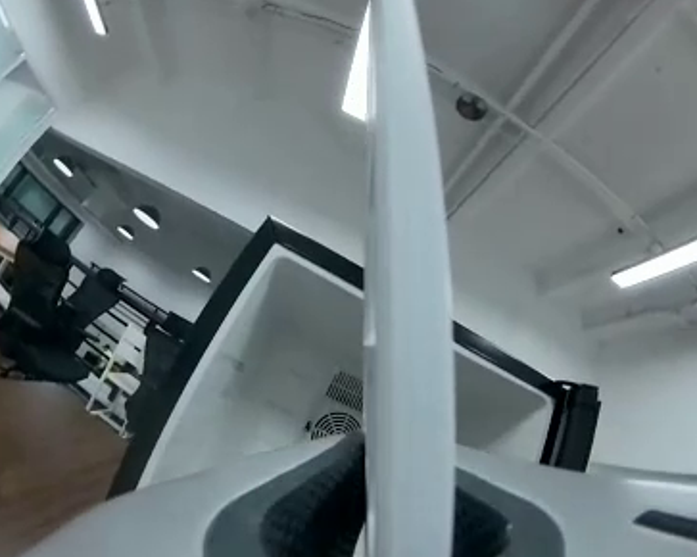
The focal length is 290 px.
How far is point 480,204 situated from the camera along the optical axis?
267.9 centimetres

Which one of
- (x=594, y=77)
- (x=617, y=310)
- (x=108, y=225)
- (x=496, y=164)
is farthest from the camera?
(x=108, y=225)

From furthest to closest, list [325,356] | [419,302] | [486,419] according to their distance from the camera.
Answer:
[325,356], [486,419], [419,302]

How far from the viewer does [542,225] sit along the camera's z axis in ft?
8.57

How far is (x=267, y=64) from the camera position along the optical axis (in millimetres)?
2651

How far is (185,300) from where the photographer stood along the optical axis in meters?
3.83

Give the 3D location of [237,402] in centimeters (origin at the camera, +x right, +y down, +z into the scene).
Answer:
(-16.4, 17.9, 38.8)

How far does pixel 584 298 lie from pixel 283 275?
13.305 feet

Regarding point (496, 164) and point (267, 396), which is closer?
point (267, 396)

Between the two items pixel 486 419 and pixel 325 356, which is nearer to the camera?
pixel 486 419

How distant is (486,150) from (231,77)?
2.94 metres

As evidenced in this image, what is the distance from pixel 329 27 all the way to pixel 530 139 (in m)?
1.67

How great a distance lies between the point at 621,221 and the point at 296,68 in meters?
3.47

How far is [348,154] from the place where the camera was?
10.287ft

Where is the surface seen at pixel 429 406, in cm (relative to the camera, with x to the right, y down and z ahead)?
(1.9, 3.1, 6.3)

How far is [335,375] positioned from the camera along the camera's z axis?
443 millimetres

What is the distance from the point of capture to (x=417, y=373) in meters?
0.07

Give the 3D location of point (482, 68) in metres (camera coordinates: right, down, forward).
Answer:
(0.985, -1.609, 1.800)

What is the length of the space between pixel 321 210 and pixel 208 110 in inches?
75.26

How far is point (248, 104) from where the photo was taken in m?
3.12

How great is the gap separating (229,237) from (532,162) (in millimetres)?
3589

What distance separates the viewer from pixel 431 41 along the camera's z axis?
1.82 meters

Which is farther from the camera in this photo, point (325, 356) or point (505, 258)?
point (505, 258)
